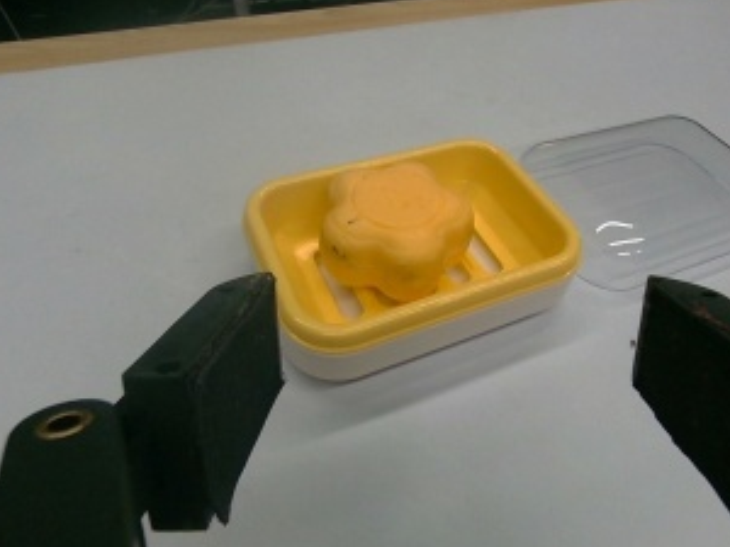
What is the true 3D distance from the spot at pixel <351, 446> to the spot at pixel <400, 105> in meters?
0.233 metres.
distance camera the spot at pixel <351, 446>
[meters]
0.194 metres.
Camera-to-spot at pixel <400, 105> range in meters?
0.346 metres.
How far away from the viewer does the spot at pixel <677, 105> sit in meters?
0.359 metres.
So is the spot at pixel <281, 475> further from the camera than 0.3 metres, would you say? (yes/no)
No.
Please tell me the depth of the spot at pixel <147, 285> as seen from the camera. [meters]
0.242 metres.
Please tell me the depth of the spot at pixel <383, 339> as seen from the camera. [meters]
0.189 metres.
